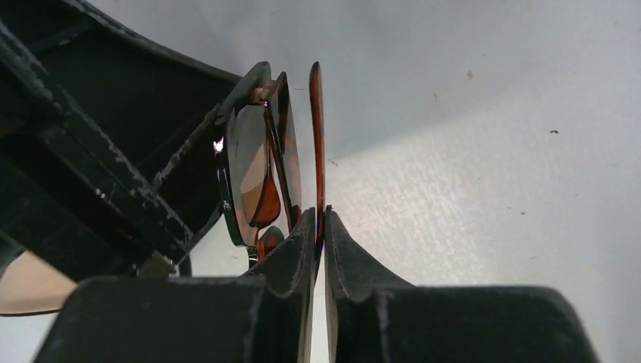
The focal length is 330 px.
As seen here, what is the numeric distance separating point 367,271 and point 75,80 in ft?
0.287

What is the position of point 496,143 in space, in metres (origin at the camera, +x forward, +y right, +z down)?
(0.153, 0.082, -0.018)

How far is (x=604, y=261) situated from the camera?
168 mm

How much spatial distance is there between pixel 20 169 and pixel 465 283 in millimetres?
202

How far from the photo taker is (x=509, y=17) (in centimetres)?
13.0

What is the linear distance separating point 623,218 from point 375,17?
0.500ft

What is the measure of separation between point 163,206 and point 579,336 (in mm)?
91

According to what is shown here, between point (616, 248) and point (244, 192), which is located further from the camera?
point (616, 248)

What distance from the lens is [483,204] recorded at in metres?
0.167

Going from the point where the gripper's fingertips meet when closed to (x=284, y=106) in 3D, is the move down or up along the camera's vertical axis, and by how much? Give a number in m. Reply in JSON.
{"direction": "up", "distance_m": 0.047}

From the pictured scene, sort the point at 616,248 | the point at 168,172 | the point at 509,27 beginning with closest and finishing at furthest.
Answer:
the point at 168,172, the point at 509,27, the point at 616,248

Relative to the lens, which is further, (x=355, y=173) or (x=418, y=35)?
(x=355, y=173)

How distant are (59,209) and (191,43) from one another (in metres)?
0.118

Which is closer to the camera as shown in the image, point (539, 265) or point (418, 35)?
point (418, 35)

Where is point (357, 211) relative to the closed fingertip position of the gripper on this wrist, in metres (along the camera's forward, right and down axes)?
(0.035, 0.021, 0.000)

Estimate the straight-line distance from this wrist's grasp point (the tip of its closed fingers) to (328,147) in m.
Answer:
0.041

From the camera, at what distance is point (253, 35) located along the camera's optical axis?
153 millimetres

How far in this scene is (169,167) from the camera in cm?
9.6

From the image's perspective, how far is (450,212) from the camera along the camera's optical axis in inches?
6.82

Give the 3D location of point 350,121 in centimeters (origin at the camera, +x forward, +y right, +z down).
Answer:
(16.2, 1.3, -3.0)

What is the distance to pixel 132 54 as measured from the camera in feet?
0.303

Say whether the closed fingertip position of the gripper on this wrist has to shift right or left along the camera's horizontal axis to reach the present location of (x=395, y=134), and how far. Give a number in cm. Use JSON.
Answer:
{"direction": "right", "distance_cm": 3.7}

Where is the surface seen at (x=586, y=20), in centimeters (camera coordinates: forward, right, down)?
(12.6, 10.3, -6.3)

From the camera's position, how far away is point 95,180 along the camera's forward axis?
0.074 meters

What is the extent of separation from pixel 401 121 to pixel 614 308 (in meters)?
0.161

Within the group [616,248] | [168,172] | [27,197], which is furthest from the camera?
[616,248]

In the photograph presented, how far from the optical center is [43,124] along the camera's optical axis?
0.067 meters
